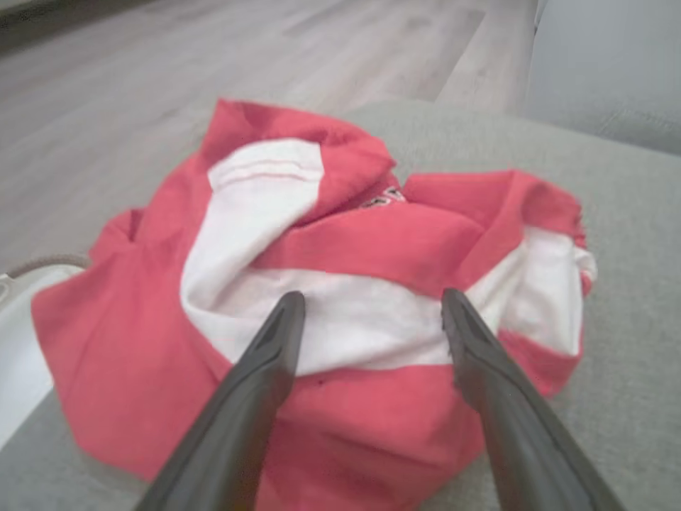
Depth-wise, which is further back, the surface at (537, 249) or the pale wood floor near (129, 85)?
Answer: the pale wood floor near (129, 85)
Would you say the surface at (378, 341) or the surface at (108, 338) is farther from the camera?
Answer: the surface at (108, 338)
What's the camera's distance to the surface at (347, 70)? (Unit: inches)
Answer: roughly 48.6 inches
